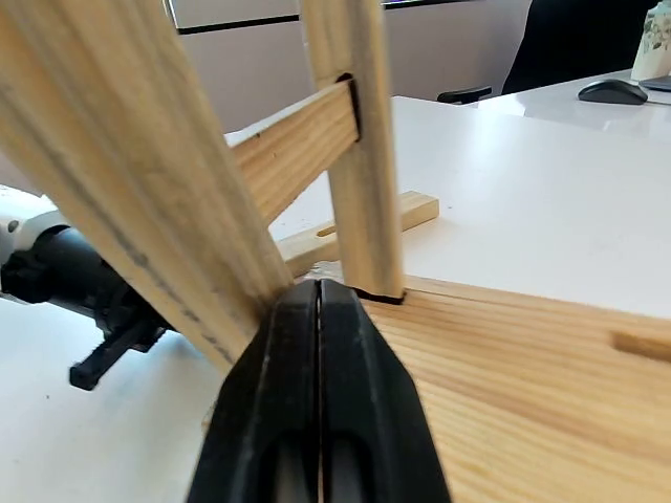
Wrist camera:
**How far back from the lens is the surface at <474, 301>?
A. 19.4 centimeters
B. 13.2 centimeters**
A.

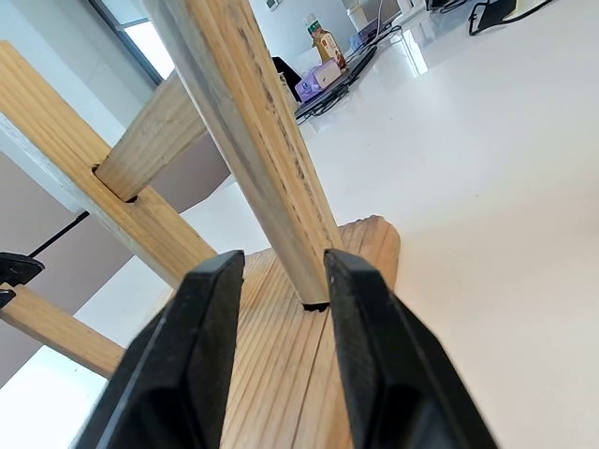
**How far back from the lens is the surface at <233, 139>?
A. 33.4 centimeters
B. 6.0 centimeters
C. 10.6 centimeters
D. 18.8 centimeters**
C.

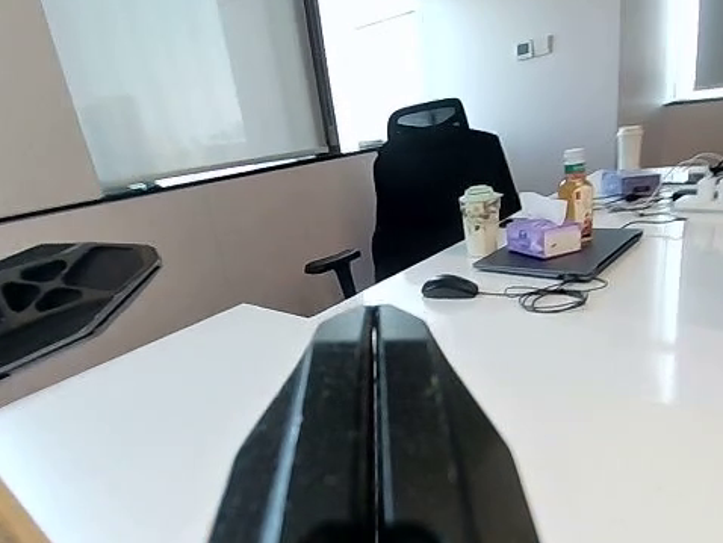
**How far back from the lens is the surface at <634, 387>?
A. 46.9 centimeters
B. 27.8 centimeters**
A.

